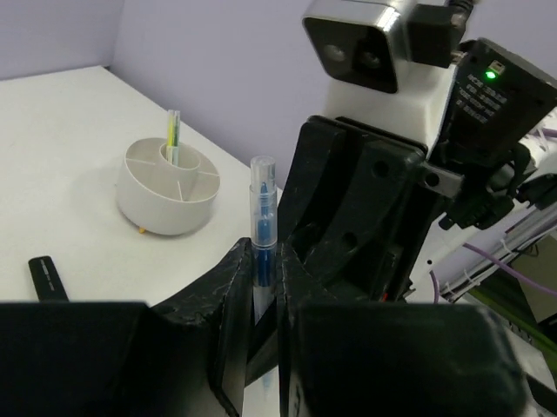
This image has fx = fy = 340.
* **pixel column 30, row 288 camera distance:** 39.1 cm
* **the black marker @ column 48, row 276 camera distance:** 39.7 cm
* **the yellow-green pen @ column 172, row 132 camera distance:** 50.3 cm
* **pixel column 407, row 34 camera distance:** 12.9 cm
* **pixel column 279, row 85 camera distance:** 74.6 cm
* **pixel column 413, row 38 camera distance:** 13.0 cm
